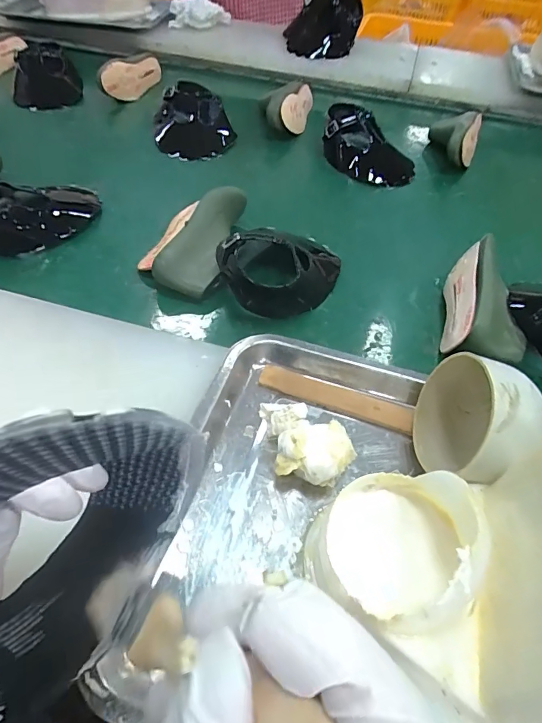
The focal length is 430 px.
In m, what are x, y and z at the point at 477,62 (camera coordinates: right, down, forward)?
(0.440, -0.637, 0.928)

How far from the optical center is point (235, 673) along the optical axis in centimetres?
8.8

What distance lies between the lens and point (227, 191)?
0.56m

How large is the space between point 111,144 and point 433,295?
67.6cm

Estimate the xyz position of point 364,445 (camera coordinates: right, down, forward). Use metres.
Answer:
(0.075, 0.068, 0.349)

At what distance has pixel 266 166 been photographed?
0.75 metres

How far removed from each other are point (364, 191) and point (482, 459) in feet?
1.79

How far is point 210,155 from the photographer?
74.4 centimetres

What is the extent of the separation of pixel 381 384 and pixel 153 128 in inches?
26.73

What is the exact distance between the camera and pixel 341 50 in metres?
0.94

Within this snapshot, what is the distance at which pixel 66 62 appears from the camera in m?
0.92

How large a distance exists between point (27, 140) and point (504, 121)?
1001mm

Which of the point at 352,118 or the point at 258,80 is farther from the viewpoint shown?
the point at 258,80

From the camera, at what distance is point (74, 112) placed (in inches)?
34.61

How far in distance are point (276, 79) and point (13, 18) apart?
70.3cm

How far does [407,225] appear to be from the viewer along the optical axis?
0.64 m

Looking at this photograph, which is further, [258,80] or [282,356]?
[258,80]

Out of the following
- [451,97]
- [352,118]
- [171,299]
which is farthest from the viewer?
[451,97]

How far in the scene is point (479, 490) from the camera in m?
0.28

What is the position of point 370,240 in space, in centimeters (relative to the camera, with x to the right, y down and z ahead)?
(14.1, -17.1, 61.3)

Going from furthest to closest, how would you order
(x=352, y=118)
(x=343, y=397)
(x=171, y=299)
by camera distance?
(x=352, y=118)
(x=171, y=299)
(x=343, y=397)

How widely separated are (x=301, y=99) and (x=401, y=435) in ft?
2.35
